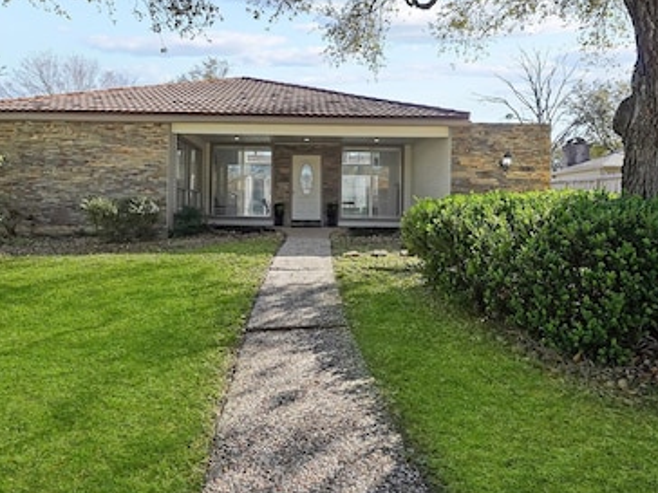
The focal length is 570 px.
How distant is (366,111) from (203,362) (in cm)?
1029

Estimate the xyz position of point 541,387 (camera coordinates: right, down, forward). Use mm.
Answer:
(1644, 1080, 4616)

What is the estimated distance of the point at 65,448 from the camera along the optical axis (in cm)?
358

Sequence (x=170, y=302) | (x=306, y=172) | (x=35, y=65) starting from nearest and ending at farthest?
1. (x=170, y=302)
2. (x=306, y=172)
3. (x=35, y=65)

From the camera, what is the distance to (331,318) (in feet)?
21.6

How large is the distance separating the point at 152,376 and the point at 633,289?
13.0 feet

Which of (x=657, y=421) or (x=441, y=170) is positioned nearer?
(x=657, y=421)

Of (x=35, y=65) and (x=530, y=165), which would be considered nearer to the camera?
(x=530, y=165)

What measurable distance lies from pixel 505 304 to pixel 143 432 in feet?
12.5

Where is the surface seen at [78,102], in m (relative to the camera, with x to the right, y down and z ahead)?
(-6.33, -3.66, 13.72)

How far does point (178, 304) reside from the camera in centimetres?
692

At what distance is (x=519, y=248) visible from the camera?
5.51m

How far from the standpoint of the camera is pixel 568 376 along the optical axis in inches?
189

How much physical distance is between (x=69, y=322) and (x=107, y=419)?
2.64 metres

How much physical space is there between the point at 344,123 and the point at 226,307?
7.84m

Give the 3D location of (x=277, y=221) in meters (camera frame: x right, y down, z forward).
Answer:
(-1.65, -0.84, 17.79)

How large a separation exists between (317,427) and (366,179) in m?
14.0

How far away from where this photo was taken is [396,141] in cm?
1683

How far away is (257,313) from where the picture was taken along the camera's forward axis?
6681 mm

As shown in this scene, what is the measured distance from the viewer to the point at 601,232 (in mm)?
4853

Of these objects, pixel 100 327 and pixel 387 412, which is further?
pixel 100 327

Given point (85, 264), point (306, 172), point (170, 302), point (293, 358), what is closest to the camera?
point (293, 358)

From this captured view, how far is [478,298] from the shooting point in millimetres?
6344
